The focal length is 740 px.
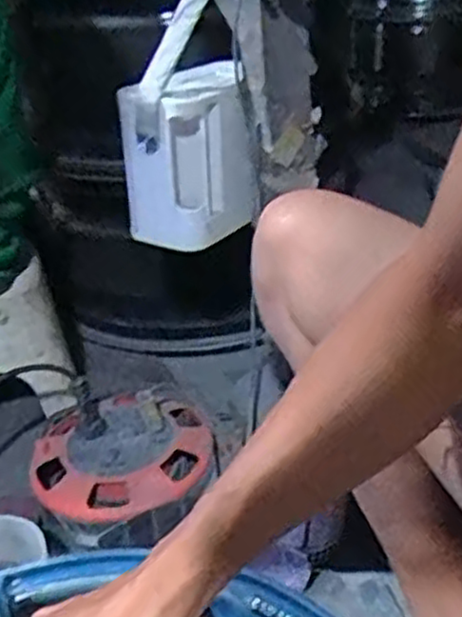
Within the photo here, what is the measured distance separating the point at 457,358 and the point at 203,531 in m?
0.169

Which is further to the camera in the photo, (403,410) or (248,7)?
(248,7)

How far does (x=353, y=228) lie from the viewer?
0.560 m

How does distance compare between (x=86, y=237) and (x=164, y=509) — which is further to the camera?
(x=86, y=237)

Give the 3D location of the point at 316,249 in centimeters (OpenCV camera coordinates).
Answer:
(6.5, -4.4, 55.9)

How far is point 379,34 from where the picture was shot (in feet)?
5.525

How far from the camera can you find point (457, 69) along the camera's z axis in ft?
5.638

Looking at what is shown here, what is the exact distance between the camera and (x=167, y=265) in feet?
3.727

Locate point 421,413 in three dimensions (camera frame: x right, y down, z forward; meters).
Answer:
(0.108, 0.059, 0.412)

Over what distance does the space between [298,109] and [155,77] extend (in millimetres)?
145

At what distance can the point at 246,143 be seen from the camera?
0.765m

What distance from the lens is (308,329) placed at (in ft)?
1.782

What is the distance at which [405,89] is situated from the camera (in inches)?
65.94

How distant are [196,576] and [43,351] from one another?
563mm

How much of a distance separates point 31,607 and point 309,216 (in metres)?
0.353

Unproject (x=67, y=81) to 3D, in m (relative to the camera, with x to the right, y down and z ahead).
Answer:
(-0.186, -0.259, 0.864)

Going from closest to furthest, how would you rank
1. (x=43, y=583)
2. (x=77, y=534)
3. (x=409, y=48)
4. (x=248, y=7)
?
(x=43, y=583)
(x=248, y=7)
(x=77, y=534)
(x=409, y=48)

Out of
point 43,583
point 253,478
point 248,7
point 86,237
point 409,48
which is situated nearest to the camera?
point 253,478

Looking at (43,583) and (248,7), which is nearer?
(43,583)

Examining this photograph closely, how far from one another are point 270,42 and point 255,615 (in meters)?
0.498

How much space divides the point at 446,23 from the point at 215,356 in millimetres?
1068

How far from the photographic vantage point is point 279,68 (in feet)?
2.325

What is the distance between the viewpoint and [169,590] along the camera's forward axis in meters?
0.387
